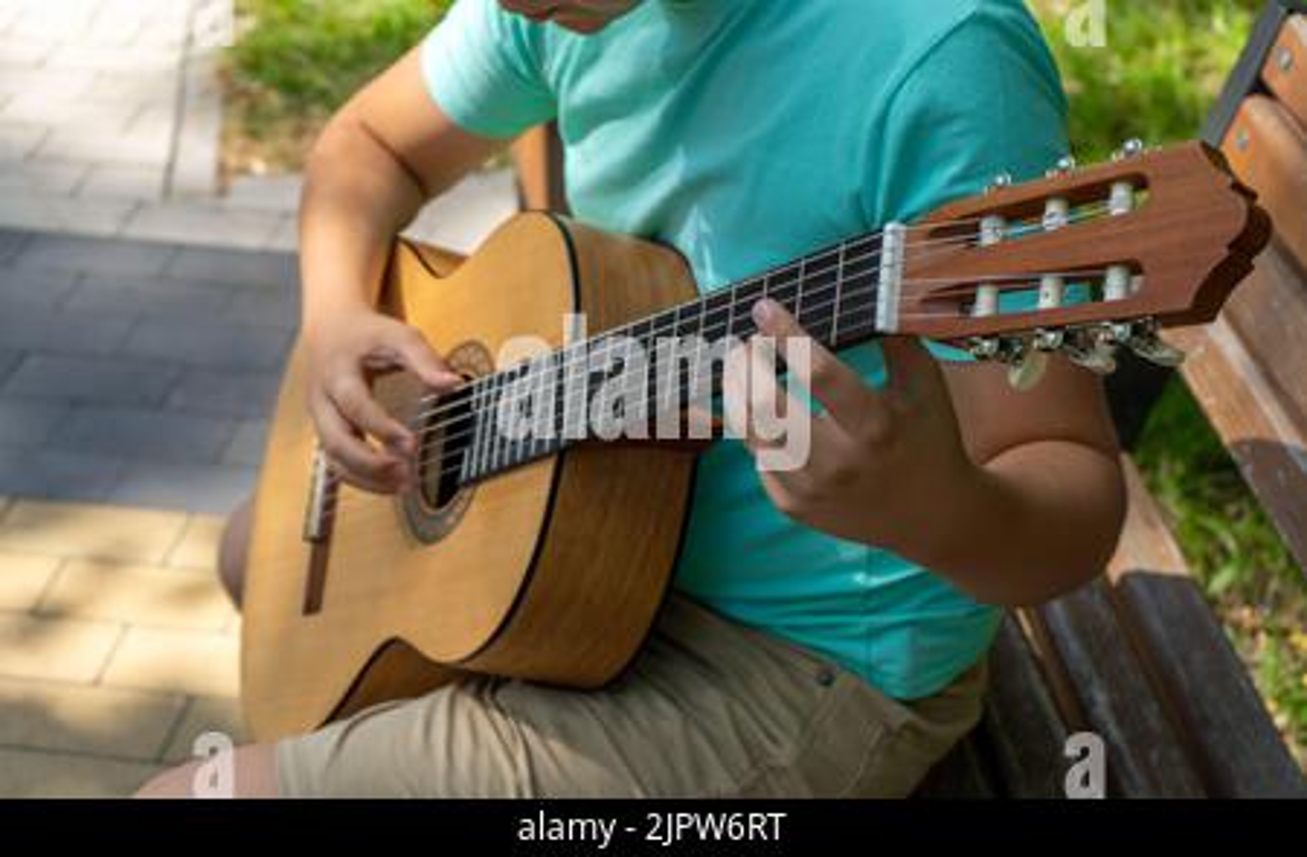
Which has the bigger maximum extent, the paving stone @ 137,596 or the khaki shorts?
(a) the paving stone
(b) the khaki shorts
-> (b)
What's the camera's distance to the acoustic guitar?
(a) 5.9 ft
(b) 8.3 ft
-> (a)
